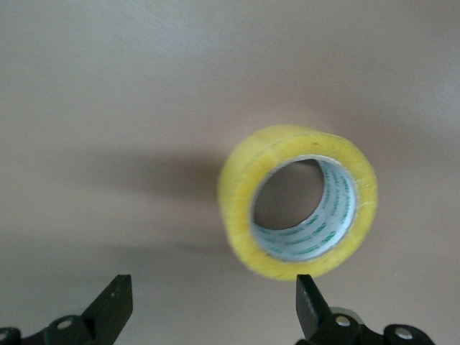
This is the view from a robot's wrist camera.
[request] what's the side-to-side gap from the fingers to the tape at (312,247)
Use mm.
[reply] right by 71 mm
